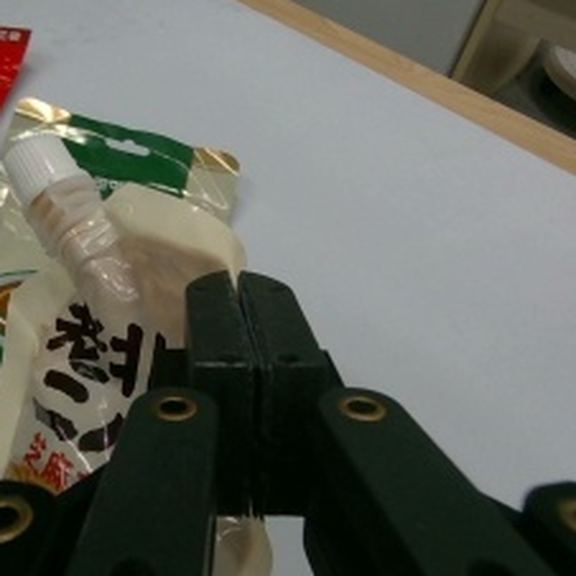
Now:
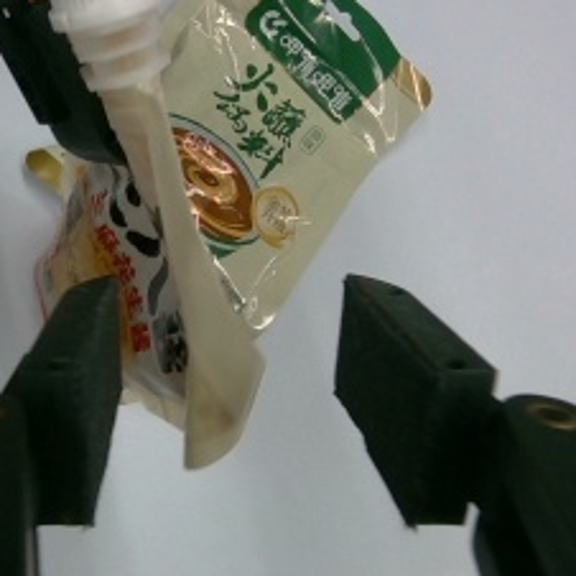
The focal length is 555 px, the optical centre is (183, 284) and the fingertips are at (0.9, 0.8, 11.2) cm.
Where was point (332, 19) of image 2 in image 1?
[117, 149]
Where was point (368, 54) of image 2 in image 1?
[165, 159]
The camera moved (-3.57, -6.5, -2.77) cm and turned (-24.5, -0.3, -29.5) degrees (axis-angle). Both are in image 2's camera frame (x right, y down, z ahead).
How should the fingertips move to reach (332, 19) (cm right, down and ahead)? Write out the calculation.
Same point in image 1: (117, 149)
Lens distortion: small
Without the rotation = (117, 149) rotated by (24.5, 0.3, 29.5) degrees = (268, -160)
Shift in y = -160 - 19 = -179 px
Pixels from centre = -160 - 284 = -444 px
Depth = (focal length * move down - pixels from centre * move ahead) / shift = (555 * (-6.5) - (-444) * (-2.77)) / (-179) = (-3607.5 - 1229.88) / (-179) = -4837.38 / (-179) = 27.0 cm
Right of the camera = (x - centre x) * depth / focal length = (332 - 183) * 27.0 / 555 = 7.2 cm
Down from the camera = (y - centre y) * depth / focal length = (19 - 284) * 27.0 / 555 = -12.9 cm
Offset = (right, down, depth) - fingertips = (7.2, -12.9, 27.0) - (0.9, 0.8, 11.2) = (6.3, -13.7, 15.8) cm
Would closing now pinch that exact spot? no
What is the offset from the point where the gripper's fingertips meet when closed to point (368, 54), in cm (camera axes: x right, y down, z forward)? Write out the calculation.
Same point in image 1: (165, 159)
Lens distortion: small
Without the rotation = (165, 159) rotated by (24.5, 0.3, 29.5) degrees = (312, -114)
Shift in y = -114 - 54 = -168 px
Pixels from centre = -114 - 284 = -398 px
Depth = (focal length * move down - pixels from centre * move ahead) / shift = (555 * (-6.5) - (-398) * (-2.77)) / (-168) = (-3607.5 - 1102.46) / (-168) = -4709.96 / (-168) = 28.0 cm
Right of the camera = (x - centre x) * depth / focal length = (368 - 183) * 28.0 / 555 = 9.3 cm
Down from the camera = (y - centre y) * depth / focal length = (54 - 284) * 28.0 / 555 = -11.6 cm
Offset = (right, down, depth) - fingertips = (9.3, -11.6, 28.0) - (0.9, 0.8, 11.2) = (8.4, -12.4, 16.8) cm
Would closing now pinch that exact spot? no
